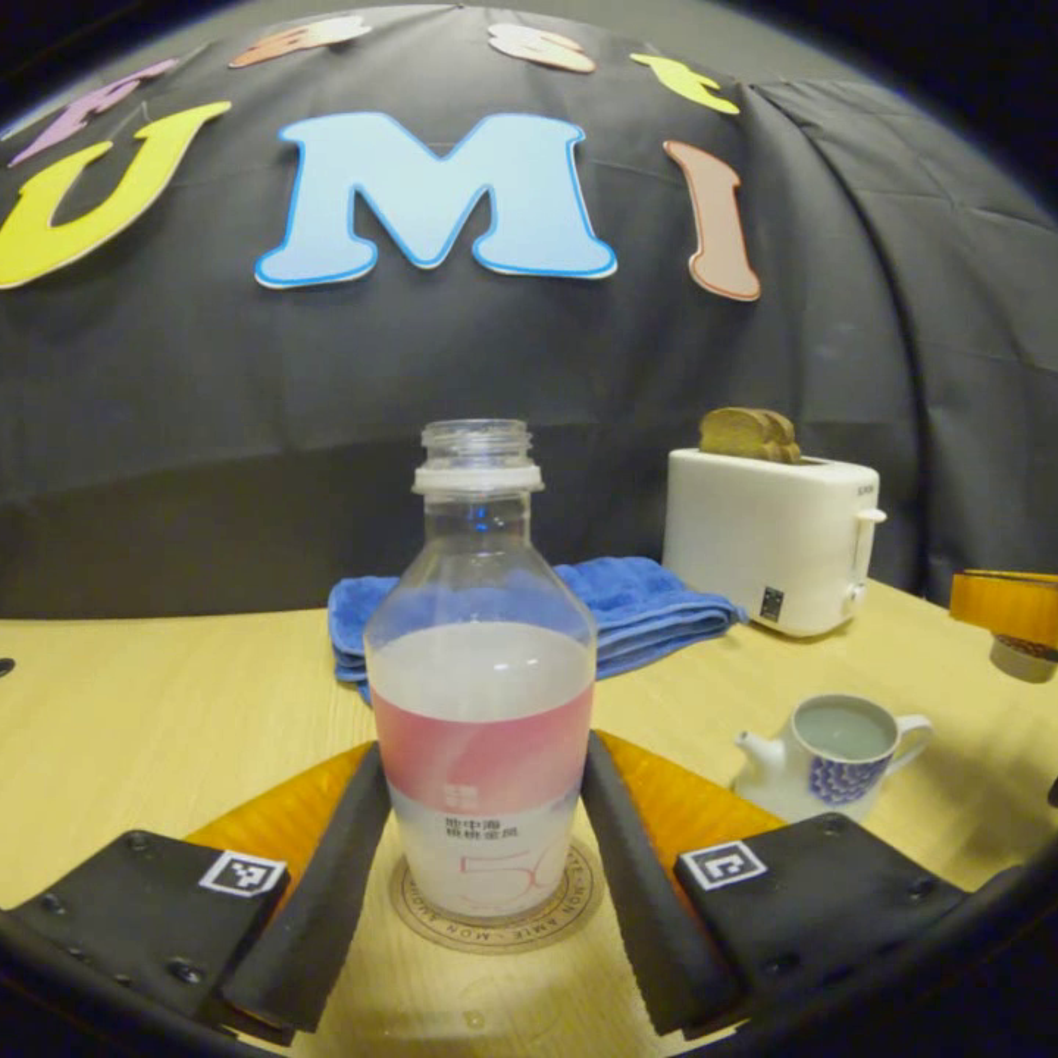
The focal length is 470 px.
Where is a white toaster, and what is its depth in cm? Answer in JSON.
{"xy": [773, 523], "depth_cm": 34.5}
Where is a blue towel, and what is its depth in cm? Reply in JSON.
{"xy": [656, 614], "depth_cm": 36.9}
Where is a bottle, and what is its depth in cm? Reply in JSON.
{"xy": [479, 629], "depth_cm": 9.9}
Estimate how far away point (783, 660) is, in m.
0.323
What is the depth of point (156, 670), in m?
0.345
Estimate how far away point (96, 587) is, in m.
0.420
